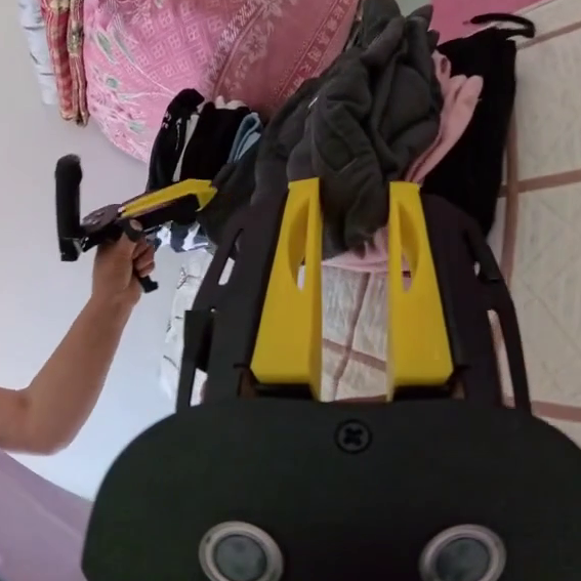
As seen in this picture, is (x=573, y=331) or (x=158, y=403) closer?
(x=573, y=331)

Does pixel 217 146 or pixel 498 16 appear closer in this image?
pixel 498 16

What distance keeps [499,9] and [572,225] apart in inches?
15.75

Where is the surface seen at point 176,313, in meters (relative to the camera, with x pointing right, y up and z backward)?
(-0.615, -0.137, -1.535)

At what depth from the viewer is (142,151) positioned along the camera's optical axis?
1.153 meters

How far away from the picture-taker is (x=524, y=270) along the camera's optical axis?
226mm

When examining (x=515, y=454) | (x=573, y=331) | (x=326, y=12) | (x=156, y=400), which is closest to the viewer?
(x=515, y=454)

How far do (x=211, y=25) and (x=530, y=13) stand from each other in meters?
0.675

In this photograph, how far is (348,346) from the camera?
18.51 inches

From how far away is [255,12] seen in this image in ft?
1.588

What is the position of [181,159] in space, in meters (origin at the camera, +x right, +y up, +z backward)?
(-0.232, 0.248, -0.528)

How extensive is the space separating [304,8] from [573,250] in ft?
2.657

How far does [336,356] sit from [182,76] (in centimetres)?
77.0

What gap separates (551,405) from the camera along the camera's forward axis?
0.183 meters

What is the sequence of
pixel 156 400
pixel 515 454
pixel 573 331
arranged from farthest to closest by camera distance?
pixel 156 400 > pixel 573 331 > pixel 515 454

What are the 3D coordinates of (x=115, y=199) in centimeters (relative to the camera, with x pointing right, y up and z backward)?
(-89.2, 39.0, -126.9)

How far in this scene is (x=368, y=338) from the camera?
434 millimetres

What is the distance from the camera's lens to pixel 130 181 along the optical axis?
1.281 metres

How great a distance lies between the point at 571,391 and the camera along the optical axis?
16.9cm

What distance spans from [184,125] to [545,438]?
671 mm

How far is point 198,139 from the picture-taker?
0.532 metres

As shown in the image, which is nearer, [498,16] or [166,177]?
[498,16]

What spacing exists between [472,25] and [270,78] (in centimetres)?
48.9
